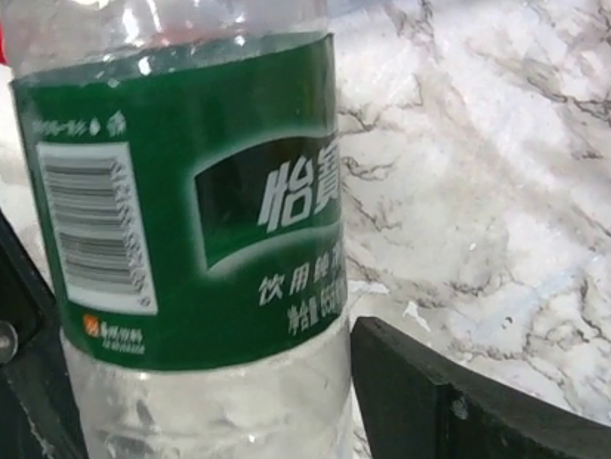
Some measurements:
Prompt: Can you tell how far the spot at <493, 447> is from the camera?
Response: 8.5cm

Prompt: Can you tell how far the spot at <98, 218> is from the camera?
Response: 10.7cm

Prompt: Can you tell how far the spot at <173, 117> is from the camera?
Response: 10.0cm

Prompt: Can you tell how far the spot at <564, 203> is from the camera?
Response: 33.4cm

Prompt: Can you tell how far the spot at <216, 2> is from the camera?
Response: 10.2cm

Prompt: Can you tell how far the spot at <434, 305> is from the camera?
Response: 34.6cm

